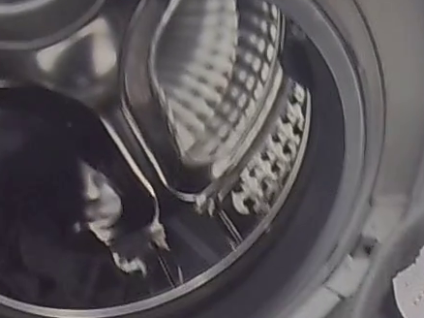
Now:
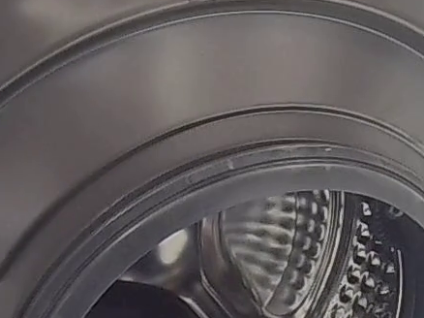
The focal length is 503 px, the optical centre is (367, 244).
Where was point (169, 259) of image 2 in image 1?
[96, 74]
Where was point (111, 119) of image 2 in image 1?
out of view
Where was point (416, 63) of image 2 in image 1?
out of view
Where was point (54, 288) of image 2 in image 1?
out of view
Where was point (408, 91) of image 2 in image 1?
out of view
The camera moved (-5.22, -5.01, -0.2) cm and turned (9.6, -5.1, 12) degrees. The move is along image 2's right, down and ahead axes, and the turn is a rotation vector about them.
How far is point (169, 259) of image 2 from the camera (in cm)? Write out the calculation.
Same point in image 1: (96, 74)
Lens distortion: too large to triangulate
Depth by eye ~ 52.0 cm
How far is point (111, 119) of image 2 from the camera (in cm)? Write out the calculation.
Same point in image 1: out of view, so can't triangulate
Depth by eye ~ 18.0 cm
